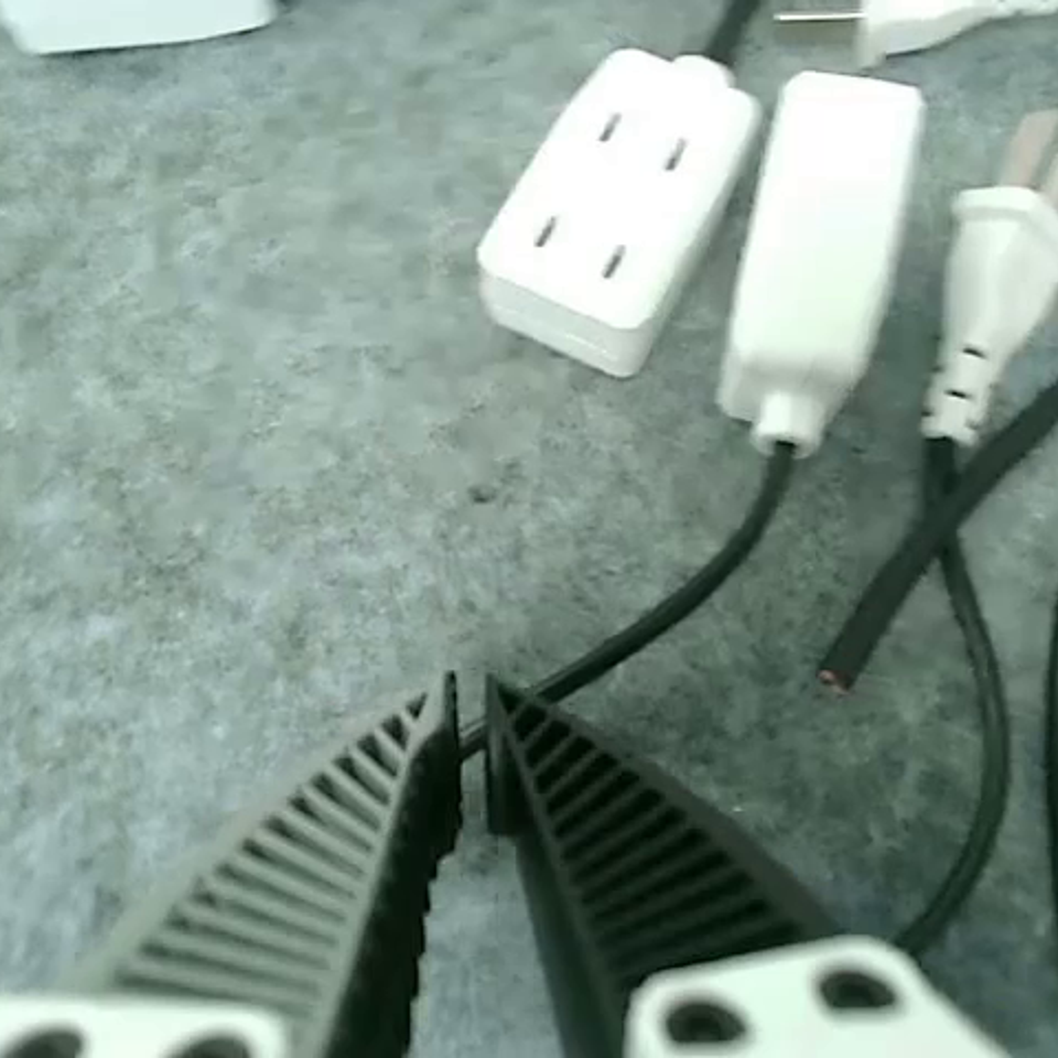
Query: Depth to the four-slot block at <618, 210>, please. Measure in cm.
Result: 14 cm.
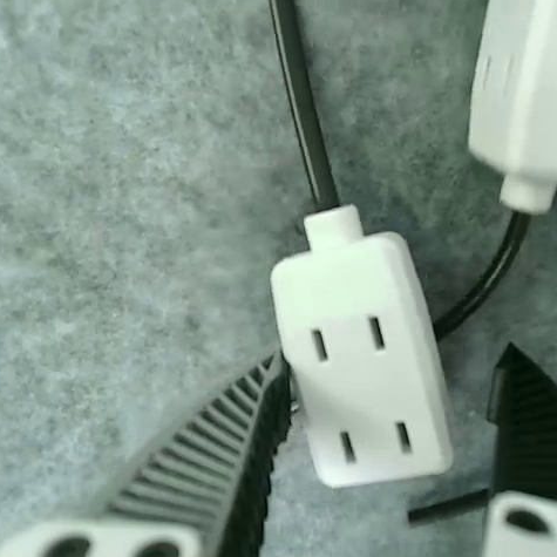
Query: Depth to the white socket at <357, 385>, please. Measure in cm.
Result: 10 cm.
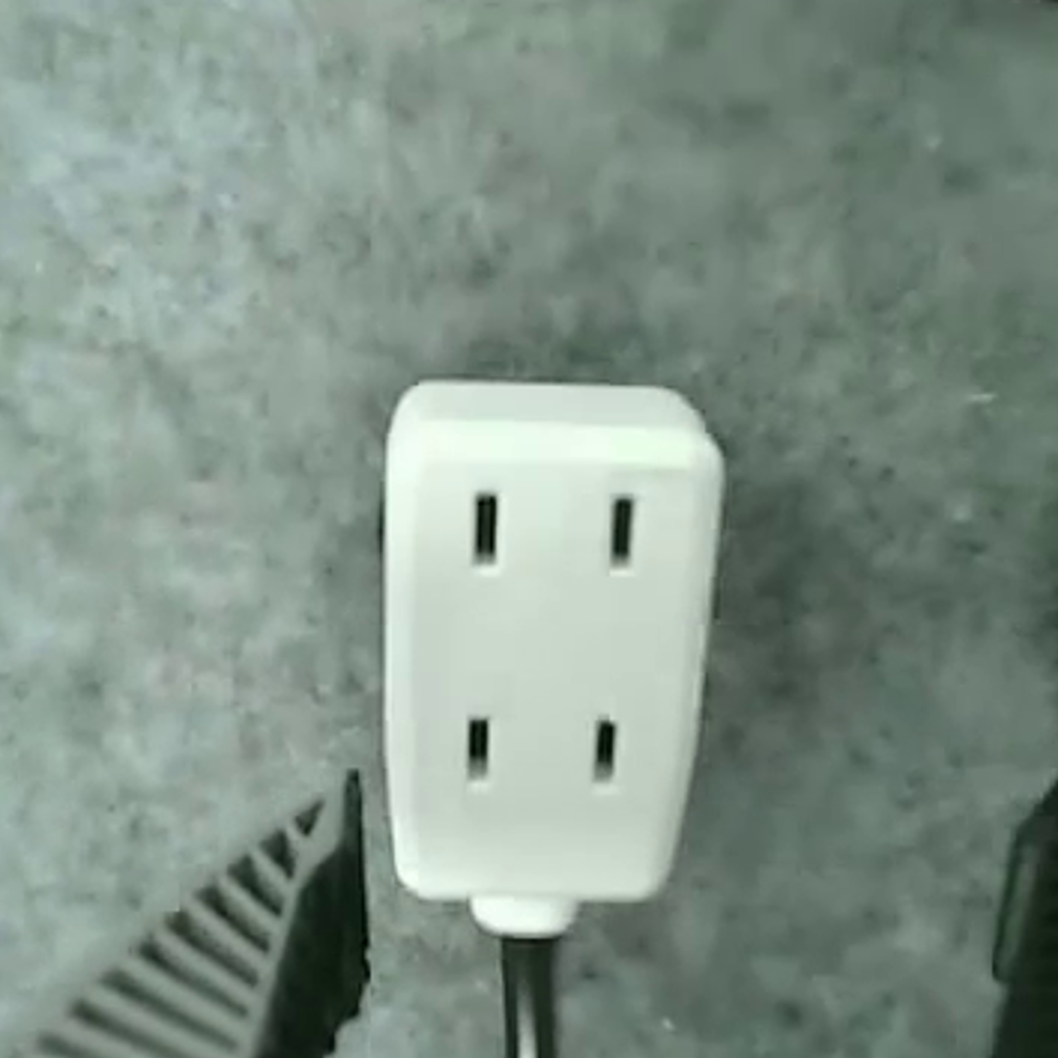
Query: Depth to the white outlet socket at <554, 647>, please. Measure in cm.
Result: 11 cm.
